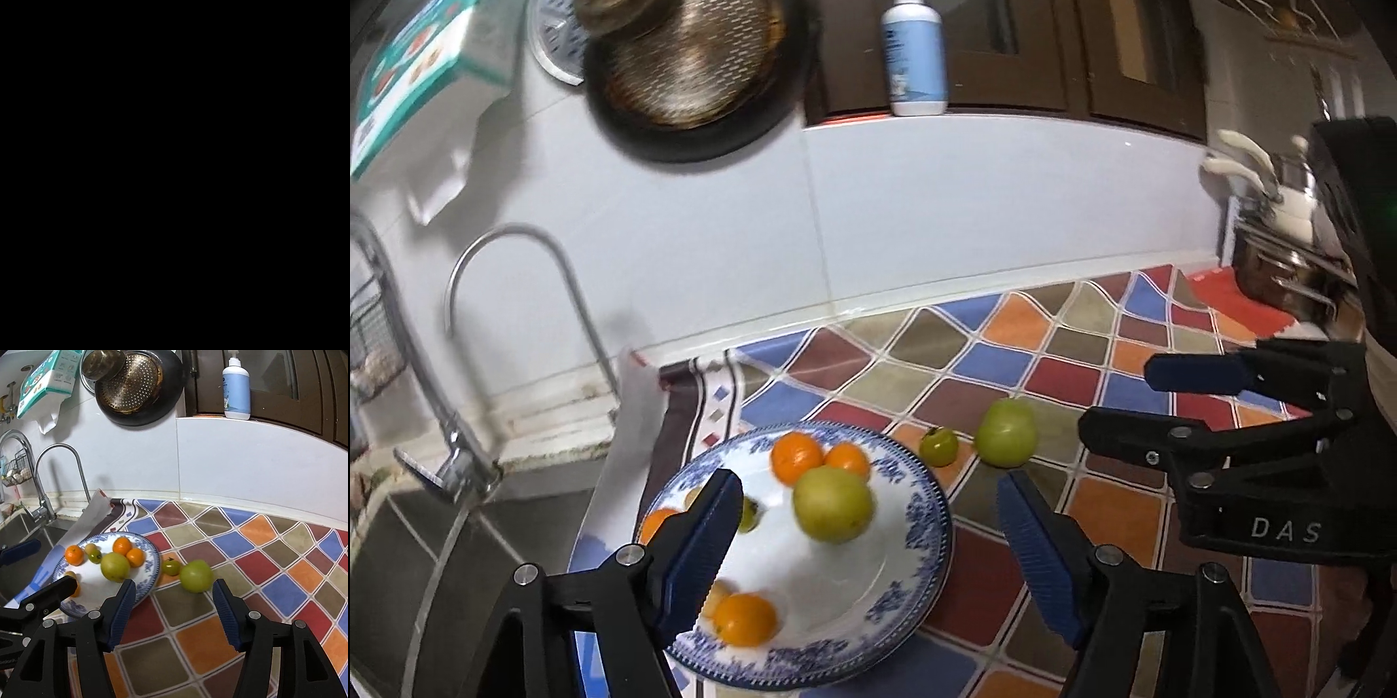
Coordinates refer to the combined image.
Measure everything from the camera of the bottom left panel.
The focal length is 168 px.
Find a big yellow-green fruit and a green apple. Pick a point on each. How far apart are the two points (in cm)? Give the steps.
Big yellow-green fruit: at (115, 566), depth: about 24.9 cm
Green apple: at (196, 576), depth: about 23.2 cm
Difference across the image: about 12.4 cm
Depth difference = 24.9 - 23.2 = 1.7 cm
Total distance = sqrt(difference across the image^2 + depth difference^2) = sqrt(12.4^2 + 1.7^2) = 12.5 cm
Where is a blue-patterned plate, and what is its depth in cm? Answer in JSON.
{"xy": [154, 567], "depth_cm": 28.3}
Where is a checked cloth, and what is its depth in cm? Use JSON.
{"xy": [267, 567], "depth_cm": 27.9}
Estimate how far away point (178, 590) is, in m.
0.256
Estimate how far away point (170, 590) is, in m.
0.259
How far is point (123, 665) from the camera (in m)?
0.159
